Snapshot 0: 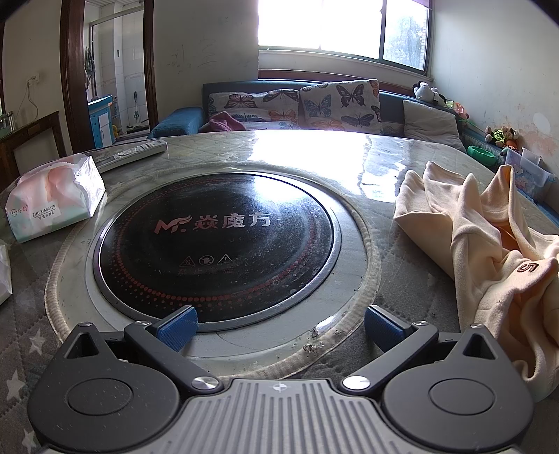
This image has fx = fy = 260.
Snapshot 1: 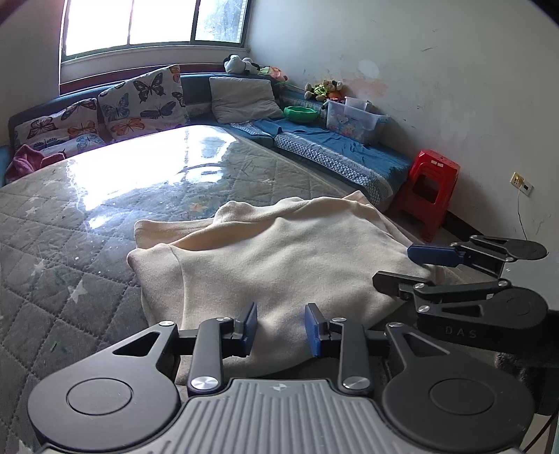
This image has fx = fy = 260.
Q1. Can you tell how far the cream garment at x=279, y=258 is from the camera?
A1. 18.7 cm.

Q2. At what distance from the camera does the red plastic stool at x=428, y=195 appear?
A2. 149.5 cm.

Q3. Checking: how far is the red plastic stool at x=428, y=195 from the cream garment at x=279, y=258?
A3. 166.2 cm.

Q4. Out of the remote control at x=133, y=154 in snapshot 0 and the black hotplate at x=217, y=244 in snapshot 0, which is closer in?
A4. The black hotplate.

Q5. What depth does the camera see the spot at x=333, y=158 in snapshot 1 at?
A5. 141.4 cm.

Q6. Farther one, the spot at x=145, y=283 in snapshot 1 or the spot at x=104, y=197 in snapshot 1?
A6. The spot at x=104, y=197 in snapshot 1.

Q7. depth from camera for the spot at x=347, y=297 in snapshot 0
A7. 17.3 cm.

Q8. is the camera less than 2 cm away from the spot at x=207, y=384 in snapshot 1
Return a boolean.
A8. False

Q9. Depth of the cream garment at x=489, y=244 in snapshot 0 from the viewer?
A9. 15.8 cm.

